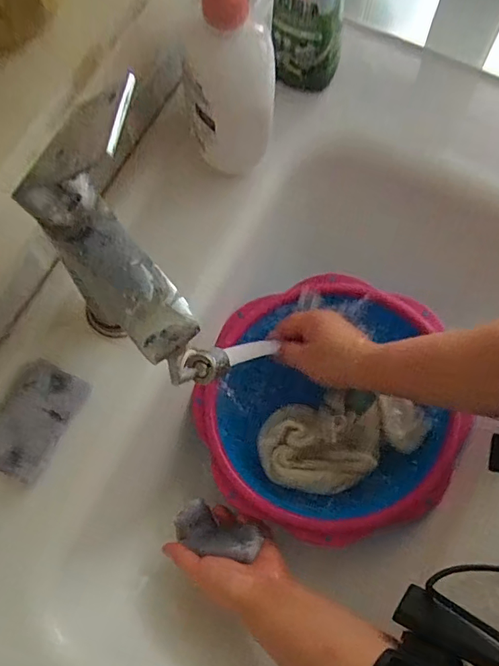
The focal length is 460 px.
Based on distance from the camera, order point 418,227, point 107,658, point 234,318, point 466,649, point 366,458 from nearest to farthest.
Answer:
point 466,649
point 107,658
point 366,458
point 234,318
point 418,227

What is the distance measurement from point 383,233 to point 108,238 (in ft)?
1.161

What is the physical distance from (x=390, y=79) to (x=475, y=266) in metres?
0.220

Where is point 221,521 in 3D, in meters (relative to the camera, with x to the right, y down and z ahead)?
(-0.029, 0.194, 0.419)

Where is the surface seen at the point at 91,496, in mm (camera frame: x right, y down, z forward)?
(-151, 161, 406)

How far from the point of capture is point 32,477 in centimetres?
36.5

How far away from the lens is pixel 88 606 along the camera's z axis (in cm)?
34.2

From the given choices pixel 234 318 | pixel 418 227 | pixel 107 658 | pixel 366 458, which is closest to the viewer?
pixel 107 658

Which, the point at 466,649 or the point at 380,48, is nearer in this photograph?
the point at 466,649

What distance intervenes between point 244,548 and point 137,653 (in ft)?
0.418

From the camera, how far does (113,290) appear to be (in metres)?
0.299

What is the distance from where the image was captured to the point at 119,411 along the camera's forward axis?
17.54 inches

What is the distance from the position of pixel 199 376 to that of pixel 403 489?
0.248 m

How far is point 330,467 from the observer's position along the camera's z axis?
441mm

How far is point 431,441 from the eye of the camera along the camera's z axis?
43.6cm

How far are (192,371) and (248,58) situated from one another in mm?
271

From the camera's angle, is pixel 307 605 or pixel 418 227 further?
pixel 418 227

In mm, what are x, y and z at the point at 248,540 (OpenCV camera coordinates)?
(-2, 205, 400)

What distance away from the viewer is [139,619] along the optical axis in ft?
1.145

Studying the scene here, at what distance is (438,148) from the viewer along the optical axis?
0.582 m

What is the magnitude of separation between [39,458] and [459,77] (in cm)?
55.2

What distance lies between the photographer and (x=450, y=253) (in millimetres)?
556

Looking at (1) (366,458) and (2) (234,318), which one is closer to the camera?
(1) (366,458)
